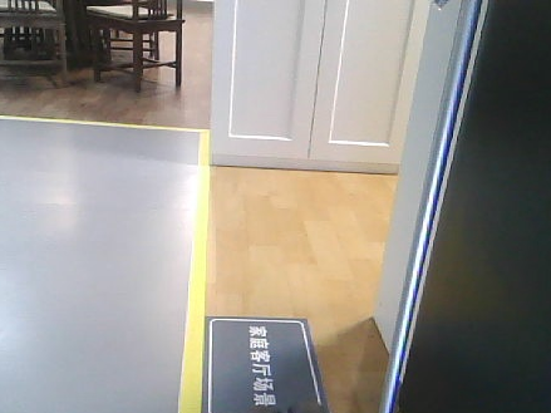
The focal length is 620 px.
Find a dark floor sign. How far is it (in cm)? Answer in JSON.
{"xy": [264, 367], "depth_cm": 165.2}
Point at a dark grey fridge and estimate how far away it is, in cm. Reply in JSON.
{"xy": [547, 275], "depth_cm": 85.9}
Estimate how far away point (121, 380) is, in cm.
156.8
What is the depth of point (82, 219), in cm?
238.8
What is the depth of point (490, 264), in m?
1.037
